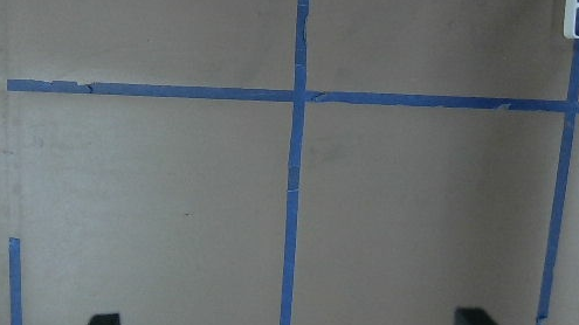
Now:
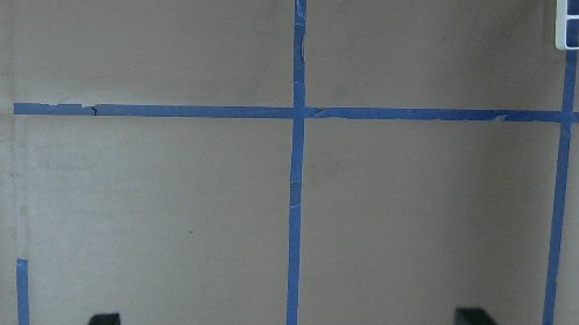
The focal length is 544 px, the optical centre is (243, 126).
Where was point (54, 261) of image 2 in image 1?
[47, 240]
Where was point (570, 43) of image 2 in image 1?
[578, 32]
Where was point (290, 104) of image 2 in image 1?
[291, 87]
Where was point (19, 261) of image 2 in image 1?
[11, 240]
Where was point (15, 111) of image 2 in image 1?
[9, 88]
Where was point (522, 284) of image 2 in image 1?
[519, 274]
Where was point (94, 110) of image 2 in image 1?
[89, 88]
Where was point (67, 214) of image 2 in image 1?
[61, 194]
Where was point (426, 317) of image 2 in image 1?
[421, 305]
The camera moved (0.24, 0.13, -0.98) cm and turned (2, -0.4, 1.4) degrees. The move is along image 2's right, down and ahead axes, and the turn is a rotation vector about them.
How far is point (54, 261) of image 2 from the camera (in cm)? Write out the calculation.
Match in image 1: (47, 240)
Lens distortion: small
Without the rotation = (47, 240) rotated by (-2, 0.4, -1.4) degrees = (53, 264)
Disparity in y = 264 - 261 = 3 px, too small to triangulate
Depth ~ 49.5 cm
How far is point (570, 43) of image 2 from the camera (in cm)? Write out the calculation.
Match in image 1: (578, 32)
Lens distortion: small
Without the rotation = (578, 32) rotated by (-2, 0.4, -1.4) degrees = (579, 43)
Disparity in x = 579 - 570 = 9 px, too small to triangulate
Depth ~ 47.4 cm
